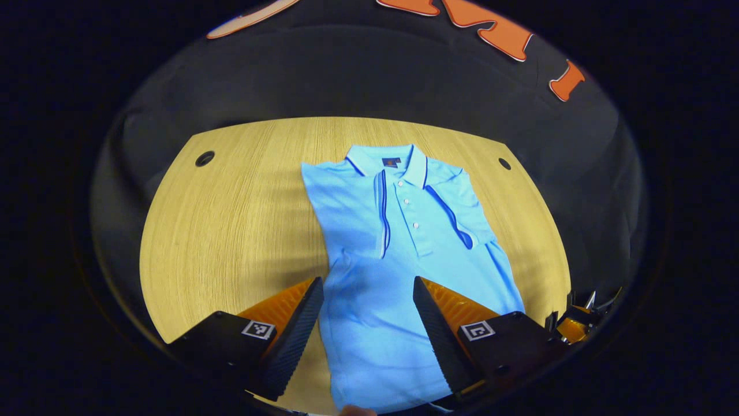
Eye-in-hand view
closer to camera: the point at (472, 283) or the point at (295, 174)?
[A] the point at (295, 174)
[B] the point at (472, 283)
B

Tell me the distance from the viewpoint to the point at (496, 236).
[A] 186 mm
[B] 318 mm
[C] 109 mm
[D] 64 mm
B

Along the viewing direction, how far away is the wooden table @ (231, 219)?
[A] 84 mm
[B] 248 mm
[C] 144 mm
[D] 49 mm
B

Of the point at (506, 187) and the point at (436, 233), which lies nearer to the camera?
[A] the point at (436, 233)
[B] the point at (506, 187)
A

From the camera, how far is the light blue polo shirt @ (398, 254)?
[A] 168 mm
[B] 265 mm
B

